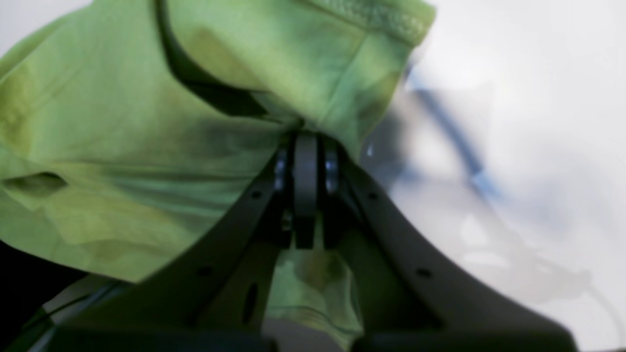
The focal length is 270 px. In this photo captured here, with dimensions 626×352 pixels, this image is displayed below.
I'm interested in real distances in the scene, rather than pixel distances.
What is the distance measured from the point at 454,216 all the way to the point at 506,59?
0.193 feet

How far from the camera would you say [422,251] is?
0.06 metres

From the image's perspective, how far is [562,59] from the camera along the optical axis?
7.9 centimetres

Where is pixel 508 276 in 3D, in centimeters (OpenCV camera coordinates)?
(8.4, 4.3, 11.4)

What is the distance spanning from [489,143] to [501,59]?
27mm

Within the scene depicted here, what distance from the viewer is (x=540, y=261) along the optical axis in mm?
107

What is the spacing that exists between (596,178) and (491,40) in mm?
59

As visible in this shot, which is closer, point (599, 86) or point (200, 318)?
point (200, 318)

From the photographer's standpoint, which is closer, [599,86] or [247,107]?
[599,86]

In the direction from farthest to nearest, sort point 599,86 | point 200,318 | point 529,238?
point 529,238 > point 599,86 > point 200,318

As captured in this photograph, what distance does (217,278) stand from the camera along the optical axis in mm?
55

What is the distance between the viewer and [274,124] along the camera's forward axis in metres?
0.11

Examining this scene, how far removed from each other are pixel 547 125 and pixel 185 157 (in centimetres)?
14.1

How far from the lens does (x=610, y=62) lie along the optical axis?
0.246 ft

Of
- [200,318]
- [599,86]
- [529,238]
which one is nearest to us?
[200,318]

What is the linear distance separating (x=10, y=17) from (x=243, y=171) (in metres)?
0.13

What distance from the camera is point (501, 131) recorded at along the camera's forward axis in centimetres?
9.2

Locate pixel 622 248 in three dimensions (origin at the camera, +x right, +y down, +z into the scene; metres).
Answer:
(0.114, 0.027, 0.096)

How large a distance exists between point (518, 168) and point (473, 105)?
0.03 metres

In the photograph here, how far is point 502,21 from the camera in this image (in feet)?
0.26

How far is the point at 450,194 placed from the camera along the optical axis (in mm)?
105

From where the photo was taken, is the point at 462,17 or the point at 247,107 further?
the point at 247,107

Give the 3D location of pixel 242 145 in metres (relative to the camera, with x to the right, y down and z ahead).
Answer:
(-0.031, -0.014, 0.119)
